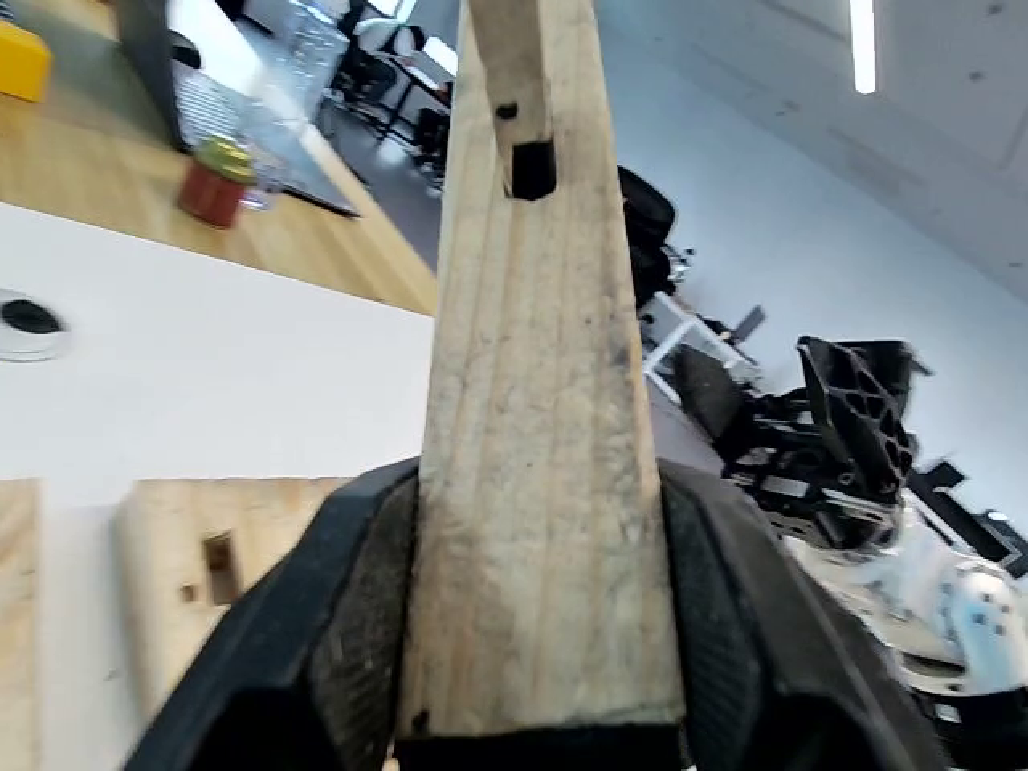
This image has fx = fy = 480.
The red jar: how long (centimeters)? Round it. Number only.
8

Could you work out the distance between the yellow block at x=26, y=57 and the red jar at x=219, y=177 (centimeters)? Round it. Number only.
18

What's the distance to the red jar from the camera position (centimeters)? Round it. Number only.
46

